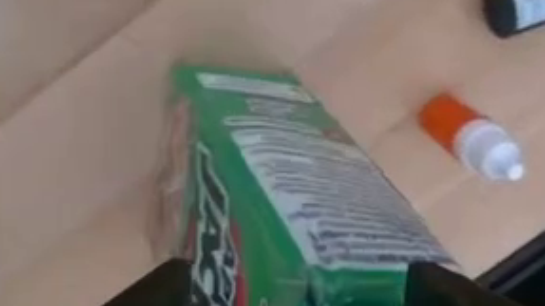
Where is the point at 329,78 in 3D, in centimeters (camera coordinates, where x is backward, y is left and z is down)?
(-22.7, -2.0, -2.7)

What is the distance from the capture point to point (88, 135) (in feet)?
0.683

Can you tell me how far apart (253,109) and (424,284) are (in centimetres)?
9.3

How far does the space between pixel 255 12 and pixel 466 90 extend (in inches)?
3.71

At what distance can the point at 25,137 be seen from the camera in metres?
0.201

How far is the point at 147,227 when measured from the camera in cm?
23.2

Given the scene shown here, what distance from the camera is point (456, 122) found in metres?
0.227

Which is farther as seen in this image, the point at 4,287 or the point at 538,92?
the point at 538,92

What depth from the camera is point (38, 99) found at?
0.197 m

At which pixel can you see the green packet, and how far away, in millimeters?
(289, 246), 117 millimeters

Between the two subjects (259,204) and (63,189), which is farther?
(63,189)

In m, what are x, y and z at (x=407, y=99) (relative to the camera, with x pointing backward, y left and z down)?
(-0.241, -0.052, -0.020)

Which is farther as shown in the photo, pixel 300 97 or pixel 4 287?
pixel 4 287

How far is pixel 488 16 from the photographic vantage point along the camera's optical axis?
0.756 ft

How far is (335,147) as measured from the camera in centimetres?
16.5

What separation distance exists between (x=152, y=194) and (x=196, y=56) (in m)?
0.055

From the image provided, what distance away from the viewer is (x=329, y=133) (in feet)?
0.567
